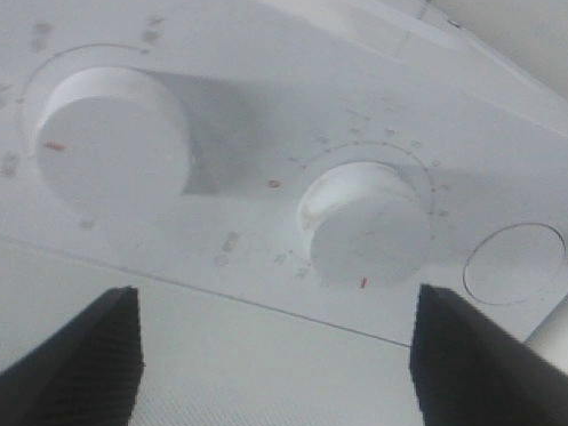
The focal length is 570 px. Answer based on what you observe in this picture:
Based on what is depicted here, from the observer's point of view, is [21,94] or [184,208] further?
[184,208]

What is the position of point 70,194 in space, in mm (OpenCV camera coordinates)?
(-53, -5, 140)

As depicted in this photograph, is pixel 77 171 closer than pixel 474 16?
Yes

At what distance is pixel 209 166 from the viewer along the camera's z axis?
0.16 metres

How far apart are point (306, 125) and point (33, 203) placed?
78mm

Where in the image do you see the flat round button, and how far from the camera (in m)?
[514, 263], 0.192 m

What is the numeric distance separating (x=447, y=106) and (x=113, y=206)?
9.2 cm

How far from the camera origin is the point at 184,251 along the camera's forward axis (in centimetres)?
17.4

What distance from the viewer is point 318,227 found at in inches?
6.13

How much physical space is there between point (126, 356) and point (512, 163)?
0.396 ft

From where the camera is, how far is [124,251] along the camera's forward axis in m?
0.17

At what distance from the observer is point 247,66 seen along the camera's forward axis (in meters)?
0.14

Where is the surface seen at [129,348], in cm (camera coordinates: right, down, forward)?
(-3.0, 2.7, 11.4)

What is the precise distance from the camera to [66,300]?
0.18 meters

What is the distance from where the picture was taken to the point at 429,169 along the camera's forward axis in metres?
0.17

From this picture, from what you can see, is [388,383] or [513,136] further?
[388,383]

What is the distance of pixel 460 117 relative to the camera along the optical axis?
6.23 inches

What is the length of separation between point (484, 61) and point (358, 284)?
0.387 feet
